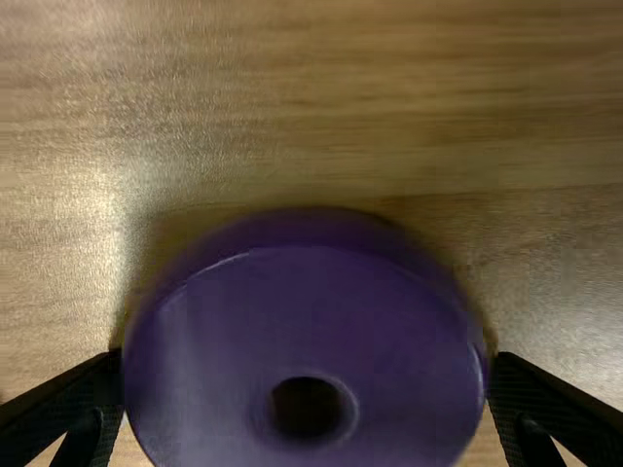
| the table at (x=291, y=118) range from camera | 0.075 meters. |
| pixel (x=477, y=403) range from camera | 0.077 meters. |
| pixel (x=376, y=251) distance to camera | 0.071 meters. |
| measured depth of pixel (x=302, y=190) | 0.080 meters. |
| depth reading for pixel (x=75, y=225) | 0.082 meters. |
